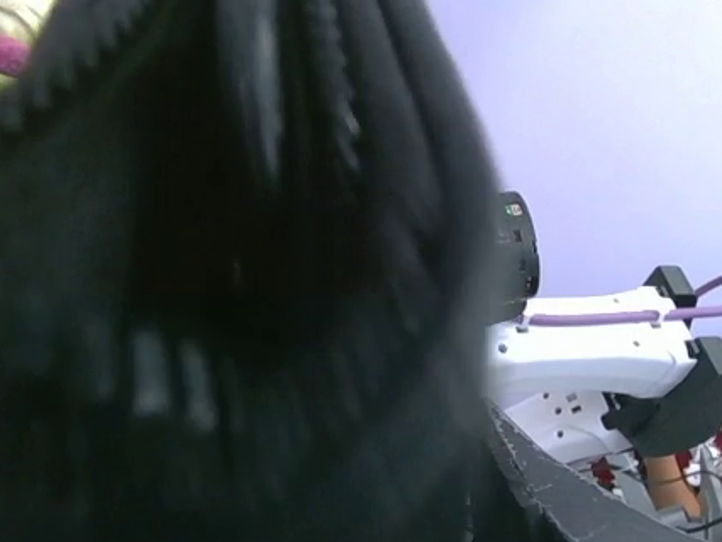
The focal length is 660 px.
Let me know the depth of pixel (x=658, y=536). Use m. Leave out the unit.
0.071
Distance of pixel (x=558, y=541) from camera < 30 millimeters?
Nope.
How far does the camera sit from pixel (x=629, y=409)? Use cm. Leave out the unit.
46.4
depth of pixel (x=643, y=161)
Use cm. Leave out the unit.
70.9
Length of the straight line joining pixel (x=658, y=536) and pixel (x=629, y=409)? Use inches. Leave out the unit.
17.0
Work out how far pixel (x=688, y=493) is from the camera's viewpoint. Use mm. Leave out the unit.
857
